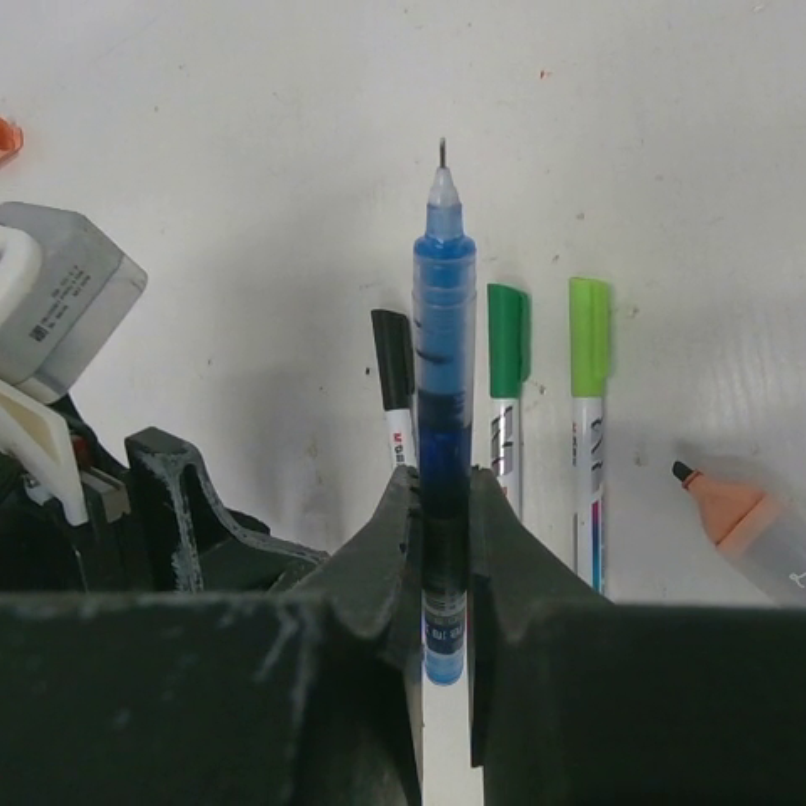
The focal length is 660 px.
If both were identical tools, which would look smaller to this wrist camera, the blue pen @ 444,272 or the lime pen @ 590,294?
Answer:
The lime pen
Moving the lime pen @ 590,294 only sideways to close the gap with the blue pen @ 444,272, does it go left or right?
Answer:
Left
If the blue pen @ 444,272 and the lime pen @ 590,294 were slid sideways until both sat on one line of sight from the camera, which would be hidden behind the other, the lime pen @ 590,294 or the blue pen @ 444,272?
Answer:
The lime pen
If this photo were mirrored horizontally, would the lime pen @ 590,294 appear to the right or left of the blue pen @ 444,272?
Answer:
Left
